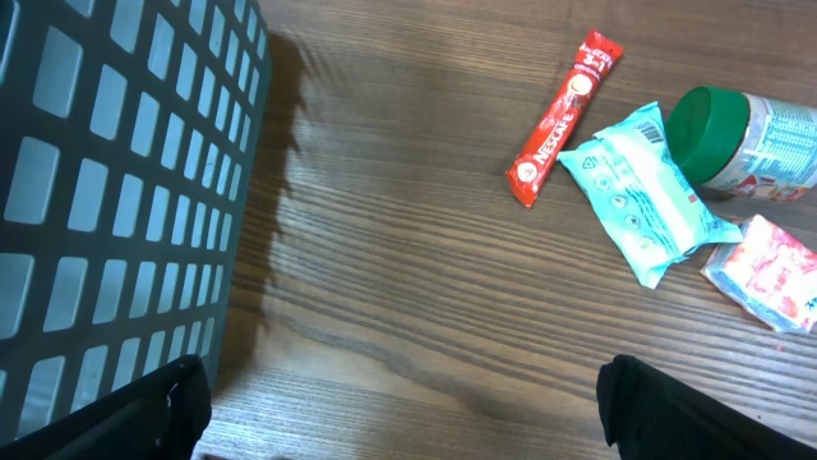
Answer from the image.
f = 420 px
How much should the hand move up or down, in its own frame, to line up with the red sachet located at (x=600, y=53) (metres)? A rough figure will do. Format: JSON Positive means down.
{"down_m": -0.05}
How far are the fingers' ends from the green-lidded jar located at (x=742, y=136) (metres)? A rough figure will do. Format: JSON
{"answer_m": 0.29}
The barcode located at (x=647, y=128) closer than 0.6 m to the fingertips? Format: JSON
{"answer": true}
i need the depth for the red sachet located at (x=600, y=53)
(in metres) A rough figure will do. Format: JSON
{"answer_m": 0.33}
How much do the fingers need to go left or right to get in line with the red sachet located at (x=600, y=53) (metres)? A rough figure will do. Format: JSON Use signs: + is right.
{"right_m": 0.16}
